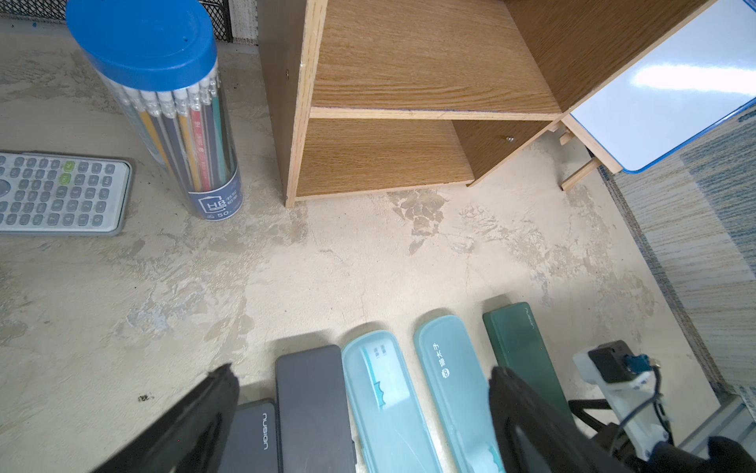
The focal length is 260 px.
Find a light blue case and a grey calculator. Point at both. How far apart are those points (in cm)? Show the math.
Light blue case: pixel (397, 444), depth ≈ 28.2 cm
Grey calculator: pixel (61, 194), depth ≈ 26.6 cm
Offset in the image plane ≈ 42.2 cm
Depth offset = 28.2 - 26.6 = 1.6 cm
Distance = √(offset in the image plane² + depth offset²) = √(42.2² + 1.6²) = 42.2 cm
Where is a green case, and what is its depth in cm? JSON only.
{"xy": [516, 339], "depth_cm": 36.2}
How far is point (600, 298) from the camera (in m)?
0.47
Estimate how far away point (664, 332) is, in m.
0.50
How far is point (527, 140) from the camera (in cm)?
35.3
